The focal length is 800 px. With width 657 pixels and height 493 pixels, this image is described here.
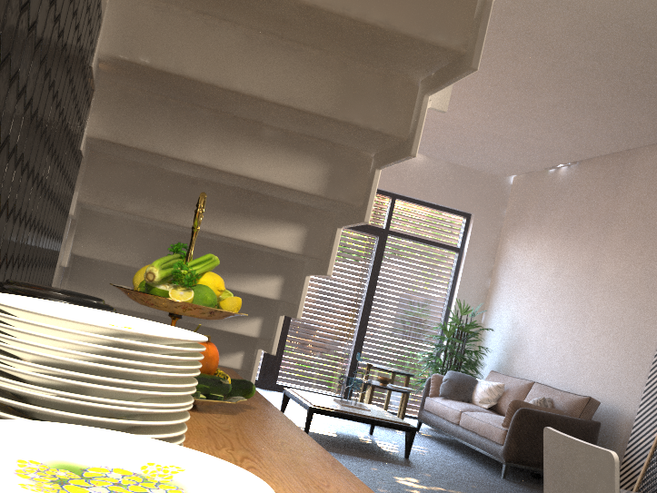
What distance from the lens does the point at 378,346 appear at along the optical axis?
35.7 ft

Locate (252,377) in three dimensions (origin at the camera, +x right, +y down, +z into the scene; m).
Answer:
(-0.34, 0.58, 3.55)

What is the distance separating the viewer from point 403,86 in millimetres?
2251

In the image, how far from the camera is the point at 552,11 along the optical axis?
549 centimetres

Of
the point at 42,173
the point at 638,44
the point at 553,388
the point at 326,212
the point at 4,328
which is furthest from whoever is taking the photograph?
the point at 553,388

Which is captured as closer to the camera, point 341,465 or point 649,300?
point 341,465

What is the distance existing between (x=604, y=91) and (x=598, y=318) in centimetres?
275

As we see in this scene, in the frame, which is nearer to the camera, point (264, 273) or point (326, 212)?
point (326, 212)

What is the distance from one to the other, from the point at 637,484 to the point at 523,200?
476 cm

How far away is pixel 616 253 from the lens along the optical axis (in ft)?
28.0

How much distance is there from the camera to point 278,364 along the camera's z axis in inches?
411

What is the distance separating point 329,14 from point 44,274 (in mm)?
967

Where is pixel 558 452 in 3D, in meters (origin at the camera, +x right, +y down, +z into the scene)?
(0.75, 0.67, 2.63)

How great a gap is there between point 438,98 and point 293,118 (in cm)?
40

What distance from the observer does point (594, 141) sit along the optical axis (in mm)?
8274

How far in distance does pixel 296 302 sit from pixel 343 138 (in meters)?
0.86

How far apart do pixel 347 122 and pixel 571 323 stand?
24.2ft

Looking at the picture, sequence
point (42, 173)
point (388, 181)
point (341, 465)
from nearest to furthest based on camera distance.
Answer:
point (341, 465), point (42, 173), point (388, 181)

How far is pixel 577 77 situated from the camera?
260 inches

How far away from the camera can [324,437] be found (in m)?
7.46

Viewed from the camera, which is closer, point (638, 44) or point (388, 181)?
point (638, 44)

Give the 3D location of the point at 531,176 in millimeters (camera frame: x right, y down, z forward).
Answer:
(2658, -914, 10764)

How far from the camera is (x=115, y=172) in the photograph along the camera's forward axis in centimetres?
261
